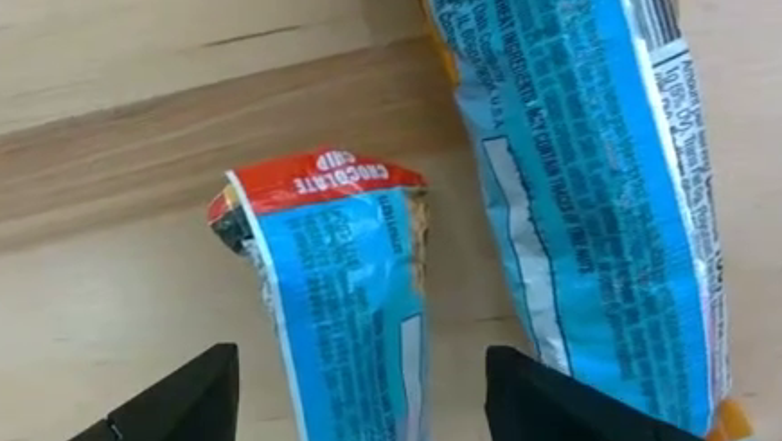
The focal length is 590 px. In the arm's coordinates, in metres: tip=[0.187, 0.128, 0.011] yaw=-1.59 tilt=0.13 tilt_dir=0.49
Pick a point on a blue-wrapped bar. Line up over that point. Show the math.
Blue-wrapped bar: at (347, 387)
Going straight down, the gripper lands at: (362, 370)
Offset right in the picture ≈ -0.003 m
Offset up in the picture ≈ 0.005 m (measured parallel to the ground, though from here the point appears below the landing spot)
Picture right, in the arm's axes = (cos(yaw), sin(yaw)) = (cos(-1.59), sin(-1.59)) = (-0.019, -1.000)
Picture up, in the arm's axes = (-sin(yaw), cos(yaw)) = (1.000, -0.019)
Move = offset right × picture right + offset up × picture up = -0.003 × (-0.019, -1.000) + 0.005 × (1.000, -0.019) = (0.005, 0.003) m
New position = tip + move = (0.187, 0.128) + (0.005, 0.003) = (0.192, 0.131) m
Distance to move = √(0.005² + 0.003²) = 0.006 m
Lined up before moving (within 0.02 m)? 0.006 < 0.02, so yes
